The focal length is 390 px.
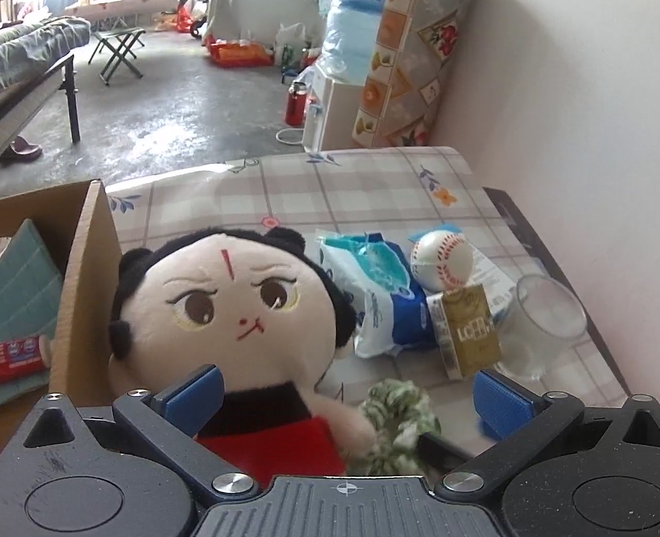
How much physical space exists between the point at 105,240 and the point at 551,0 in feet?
2.64

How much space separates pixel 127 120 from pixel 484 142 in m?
1.42

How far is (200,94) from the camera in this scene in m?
1.70

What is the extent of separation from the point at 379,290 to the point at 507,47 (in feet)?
2.27

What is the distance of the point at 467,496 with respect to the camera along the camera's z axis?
0.175ft

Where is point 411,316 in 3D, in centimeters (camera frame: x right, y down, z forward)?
(6.5, 3.8, 30.8)

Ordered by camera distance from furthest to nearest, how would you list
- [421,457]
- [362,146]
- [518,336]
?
1. [362,146]
2. [518,336]
3. [421,457]

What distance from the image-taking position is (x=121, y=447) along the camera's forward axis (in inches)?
2.95

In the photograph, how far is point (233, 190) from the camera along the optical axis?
0.45 m

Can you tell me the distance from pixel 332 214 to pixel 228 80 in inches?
70.46

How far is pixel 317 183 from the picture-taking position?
1.576 ft

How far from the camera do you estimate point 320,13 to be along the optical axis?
1.90 m

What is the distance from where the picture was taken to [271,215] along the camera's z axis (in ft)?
1.41

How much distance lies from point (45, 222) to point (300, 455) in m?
0.28

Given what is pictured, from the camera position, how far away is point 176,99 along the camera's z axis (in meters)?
1.63

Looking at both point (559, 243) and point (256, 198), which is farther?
point (559, 243)

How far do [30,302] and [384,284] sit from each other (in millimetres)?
308

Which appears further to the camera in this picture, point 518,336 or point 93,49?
point 93,49

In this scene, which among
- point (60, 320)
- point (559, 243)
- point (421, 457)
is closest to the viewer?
point (60, 320)

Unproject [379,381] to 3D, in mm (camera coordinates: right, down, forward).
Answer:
(39, 89, 299)

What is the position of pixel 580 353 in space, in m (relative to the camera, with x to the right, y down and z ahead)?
(0.268, 0.090, 0.349)

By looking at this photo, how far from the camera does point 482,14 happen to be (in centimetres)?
72.2
